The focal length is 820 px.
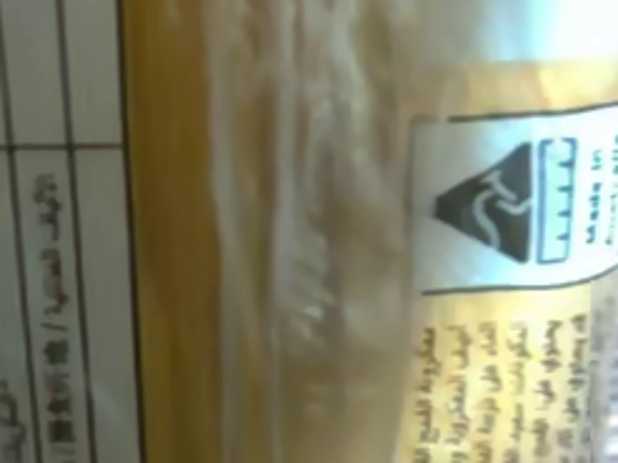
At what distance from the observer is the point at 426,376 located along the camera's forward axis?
2.44 inches

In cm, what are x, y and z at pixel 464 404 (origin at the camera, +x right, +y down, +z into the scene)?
(1.1, 1.3, 6.3)

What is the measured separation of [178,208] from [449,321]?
0.071 feet

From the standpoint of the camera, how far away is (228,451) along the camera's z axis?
60 millimetres

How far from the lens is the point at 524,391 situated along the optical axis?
64mm

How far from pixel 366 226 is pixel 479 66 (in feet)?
0.043

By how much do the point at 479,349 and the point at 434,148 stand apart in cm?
1.5

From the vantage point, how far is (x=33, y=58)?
0.051m

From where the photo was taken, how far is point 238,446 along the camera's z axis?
0.060 metres

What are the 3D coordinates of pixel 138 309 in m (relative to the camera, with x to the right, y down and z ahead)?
(-0.012, 0.006, 0.057)

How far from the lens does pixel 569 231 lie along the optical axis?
0.062 meters

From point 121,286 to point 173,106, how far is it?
1.3cm

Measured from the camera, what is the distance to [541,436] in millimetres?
65

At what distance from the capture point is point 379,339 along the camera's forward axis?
6.1cm

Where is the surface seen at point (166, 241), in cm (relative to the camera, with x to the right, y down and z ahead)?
(-1.0, 0.1, 5.6)

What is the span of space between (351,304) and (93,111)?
0.023 metres

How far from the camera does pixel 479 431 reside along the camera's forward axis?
64mm

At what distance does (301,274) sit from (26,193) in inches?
0.79
